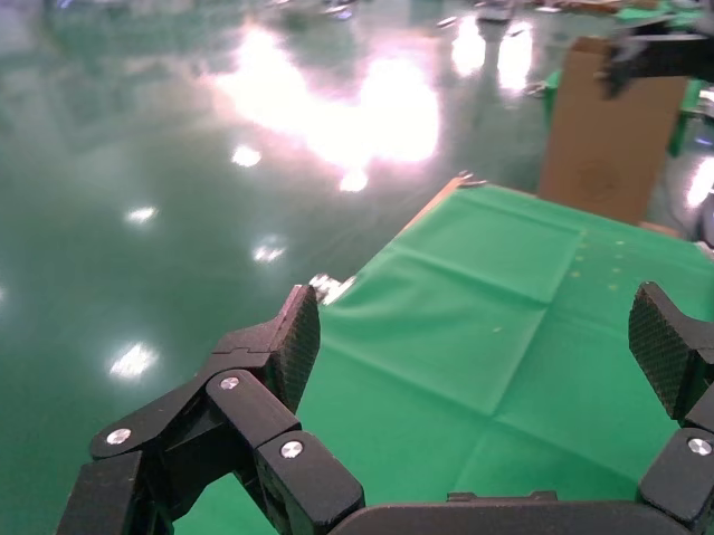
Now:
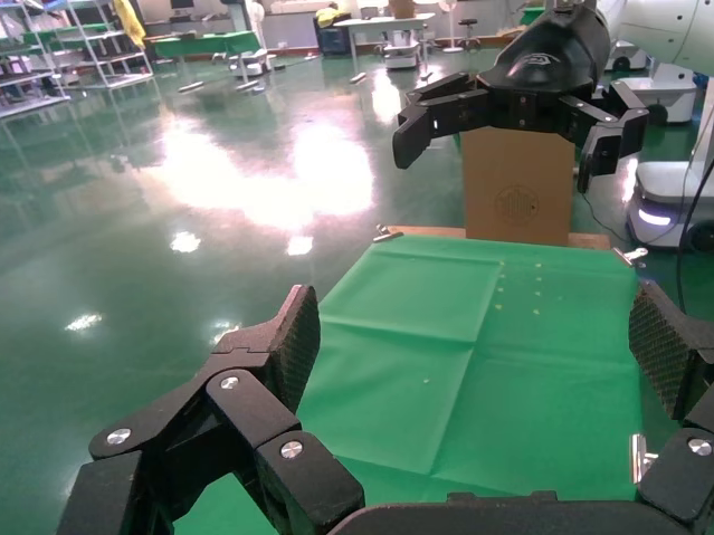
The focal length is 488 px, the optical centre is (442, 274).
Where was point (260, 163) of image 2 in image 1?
[335, 92]
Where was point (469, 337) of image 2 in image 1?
[544, 298]
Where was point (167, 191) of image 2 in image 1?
[237, 103]
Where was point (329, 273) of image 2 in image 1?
[393, 210]
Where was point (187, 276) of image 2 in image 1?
[250, 188]
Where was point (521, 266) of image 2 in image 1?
[602, 239]
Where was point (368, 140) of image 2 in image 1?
[445, 87]
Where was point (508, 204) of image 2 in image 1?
[586, 178]
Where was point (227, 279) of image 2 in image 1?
[288, 199]
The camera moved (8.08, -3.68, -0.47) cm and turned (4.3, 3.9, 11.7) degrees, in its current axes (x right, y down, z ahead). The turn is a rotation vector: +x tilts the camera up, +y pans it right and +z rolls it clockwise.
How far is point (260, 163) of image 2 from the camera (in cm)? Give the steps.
Match in image 1: (335, 92)
Lens distortion: small
With the camera's turn undone = (335, 92) rotated by (-4.3, -3.9, -11.7) degrees = (272, 158)
Parallax in x = 272 - 260 = 12 px
Pixels from centre = 272 - 442 = -170 px
Depth = (focal length * move right - pixels from centre * move ahead) / parallax = (488 * 8.08 - (-170) * (-0.47)) / 12 = (3943.04 - 79.9) / 12 = 3863.14 / 12 = 321.9 cm
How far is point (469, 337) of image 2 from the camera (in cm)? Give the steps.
Match in image 1: (544, 298)
Lens distortion: small
With the camera's turn undone = (544, 298) rotated by (-4.3, -3.9, -11.7) degrees = (517, 316)
Parallax in x = 517 - 469 = 48 px
Pixels from centre = 517 - 442 = 75 px
Depth = (focal length * move right - pixels from centre * move ahead) / parallax = (488 * 8.08 - 75 * (-0.47)) / 48 = (3943.04 - (-35.25)) / 48 = 3978.29 / 48 = 82.9 cm
